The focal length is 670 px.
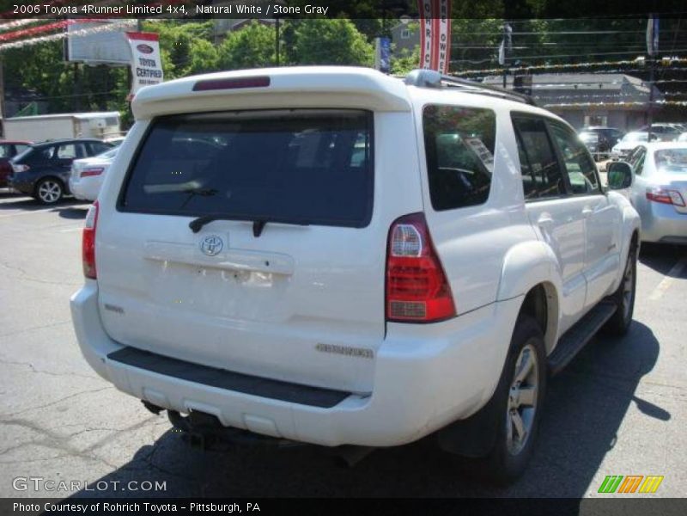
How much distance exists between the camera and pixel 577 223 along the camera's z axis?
13.5ft

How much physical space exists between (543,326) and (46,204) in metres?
16.1

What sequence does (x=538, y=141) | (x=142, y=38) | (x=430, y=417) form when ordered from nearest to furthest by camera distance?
(x=430, y=417), (x=538, y=141), (x=142, y=38)

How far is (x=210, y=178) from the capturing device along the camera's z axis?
3070 millimetres

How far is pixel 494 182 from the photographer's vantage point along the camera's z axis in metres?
3.20

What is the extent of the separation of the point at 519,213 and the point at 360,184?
3.31 feet

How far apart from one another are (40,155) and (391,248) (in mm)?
16673

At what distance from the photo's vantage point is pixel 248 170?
2.98m

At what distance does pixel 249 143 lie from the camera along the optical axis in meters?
3.00

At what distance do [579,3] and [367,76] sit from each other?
59563mm

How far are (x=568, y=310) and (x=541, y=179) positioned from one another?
786mm

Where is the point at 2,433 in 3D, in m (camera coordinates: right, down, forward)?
(-2.00, 1.03, 3.93)

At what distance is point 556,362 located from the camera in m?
3.73

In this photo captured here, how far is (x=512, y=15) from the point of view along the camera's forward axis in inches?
2235

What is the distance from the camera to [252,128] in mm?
3010

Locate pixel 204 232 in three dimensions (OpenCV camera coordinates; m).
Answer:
(-0.60, -0.11, 2.91)

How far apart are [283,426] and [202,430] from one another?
1.66ft

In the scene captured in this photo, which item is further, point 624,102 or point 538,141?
point 624,102

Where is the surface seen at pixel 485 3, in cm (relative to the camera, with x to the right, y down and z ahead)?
(1167, -2091, 5503)

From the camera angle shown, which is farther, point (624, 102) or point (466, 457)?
point (624, 102)

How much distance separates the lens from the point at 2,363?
5176mm

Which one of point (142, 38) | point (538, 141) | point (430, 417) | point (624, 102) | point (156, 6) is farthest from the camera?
point (624, 102)

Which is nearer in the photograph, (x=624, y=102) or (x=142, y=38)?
(x=142, y=38)
